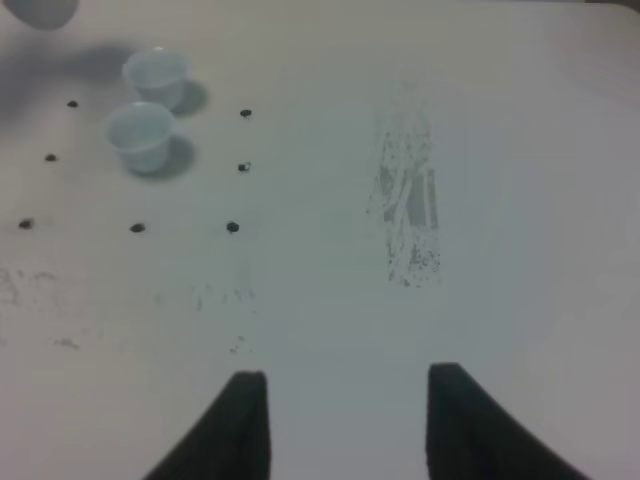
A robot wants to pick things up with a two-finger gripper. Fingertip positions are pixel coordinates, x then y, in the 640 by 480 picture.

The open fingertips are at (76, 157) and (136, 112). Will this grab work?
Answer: No

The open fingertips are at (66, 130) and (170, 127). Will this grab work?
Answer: No

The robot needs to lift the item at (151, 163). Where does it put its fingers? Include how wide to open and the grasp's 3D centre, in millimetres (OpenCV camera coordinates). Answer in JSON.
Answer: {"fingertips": [[97, 163], [193, 141]], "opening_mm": 79, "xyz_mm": [-146, -74, 508]}

